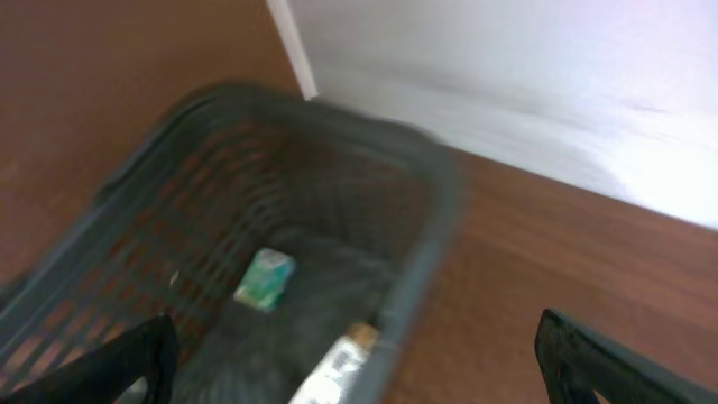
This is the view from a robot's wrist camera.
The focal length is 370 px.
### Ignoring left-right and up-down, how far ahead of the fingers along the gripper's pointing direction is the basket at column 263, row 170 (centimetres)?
34.6

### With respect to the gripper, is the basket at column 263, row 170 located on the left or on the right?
left

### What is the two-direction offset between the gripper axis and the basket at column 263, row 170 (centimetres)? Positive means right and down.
(-11.8, 8.7)

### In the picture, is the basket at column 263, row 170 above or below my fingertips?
above

